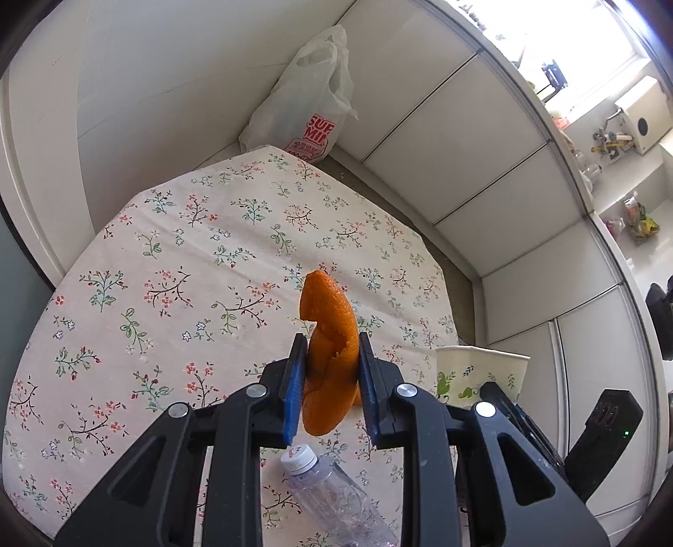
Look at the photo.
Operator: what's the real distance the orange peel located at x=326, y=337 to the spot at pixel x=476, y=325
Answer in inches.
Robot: 47.2
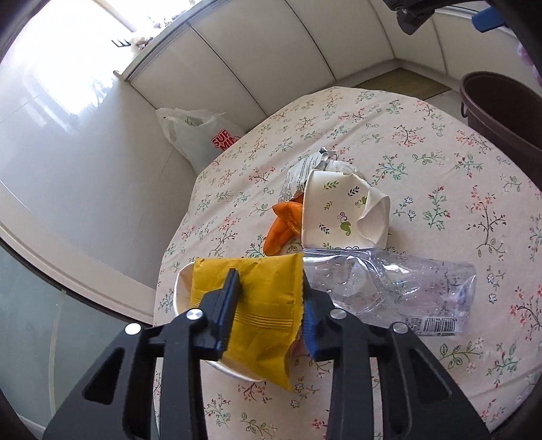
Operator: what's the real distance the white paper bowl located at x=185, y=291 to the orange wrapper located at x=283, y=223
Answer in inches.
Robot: 5.2
